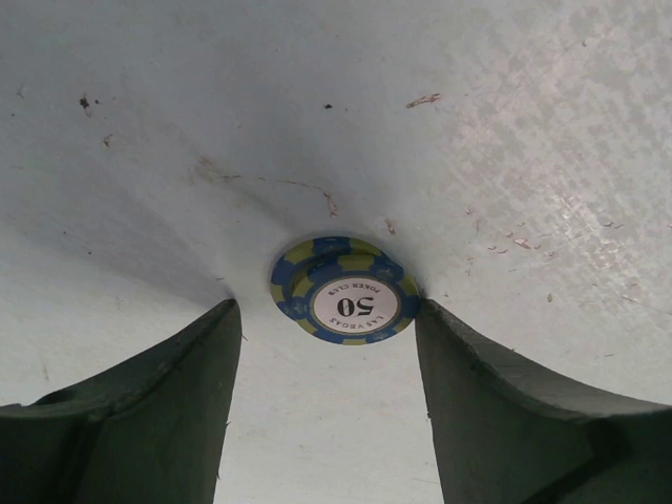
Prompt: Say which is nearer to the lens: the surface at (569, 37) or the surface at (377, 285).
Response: the surface at (569, 37)

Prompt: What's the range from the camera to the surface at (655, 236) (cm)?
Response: approx. 13.1 centimetres

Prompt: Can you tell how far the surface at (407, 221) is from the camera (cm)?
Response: approx. 12.6 centimetres

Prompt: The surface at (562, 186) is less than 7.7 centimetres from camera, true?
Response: nope

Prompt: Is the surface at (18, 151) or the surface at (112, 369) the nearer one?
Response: the surface at (112, 369)

